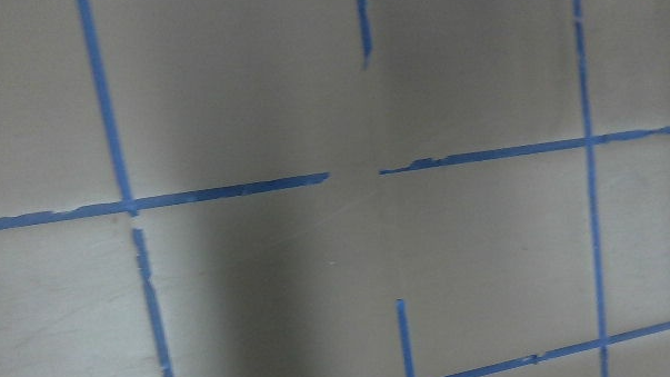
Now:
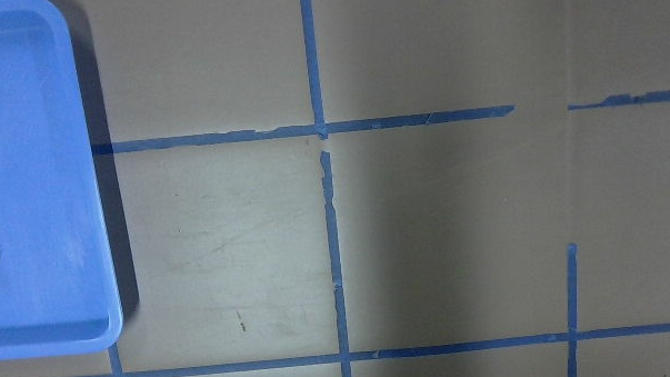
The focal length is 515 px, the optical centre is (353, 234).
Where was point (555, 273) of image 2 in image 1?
[387, 329]
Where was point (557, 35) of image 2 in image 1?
[361, 105]
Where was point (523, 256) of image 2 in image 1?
[356, 317]
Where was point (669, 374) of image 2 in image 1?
out of view
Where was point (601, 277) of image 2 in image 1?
[430, 328]
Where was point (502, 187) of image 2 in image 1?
[327, 252]
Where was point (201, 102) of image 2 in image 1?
out of view
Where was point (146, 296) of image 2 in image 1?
out of view
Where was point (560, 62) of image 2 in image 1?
[367, 131]
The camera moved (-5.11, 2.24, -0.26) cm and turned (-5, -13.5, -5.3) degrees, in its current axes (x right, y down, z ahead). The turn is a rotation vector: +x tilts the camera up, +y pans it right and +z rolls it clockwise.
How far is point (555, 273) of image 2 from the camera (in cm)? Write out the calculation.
In image 1: (387, 329)
Lens distortion: small
Corrected for the turn = (387, 329) rotated by (5, 13.5, 5.3) degrees = (505, 295)
Shift in x = 505 - 555 = -50 px
Pixels from centre = 505 - 353 = 152 px
Depth = (focal length × move right - pixels from centre × move ahead) / shift = (515 × (-5.11) - 152 × (-0.26)) / (-50) = (-2631.65 - (-39.52)) / (-50) = -2592.13 / (-50) = 51.8 cm
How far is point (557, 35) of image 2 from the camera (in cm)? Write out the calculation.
In image 1: (361, 105)
Lens distortion: small
Corrected for the turn = (361, 105) rotated by (5, 13.5, 5.3) degrees = (502, 58)
Shift in x = 502 - 557 = -55 px
Pixels from centre = 502 - 353 = 149 px
Depth = (focal length × move right - pixels from centre × move ahead) / shift = (515 × (-5.11) - 149 × (-0.26)) / (-55) = (-2631.65 - (-38.74)) / (-55) = -2592.91 / (-55) = 47.1 cm
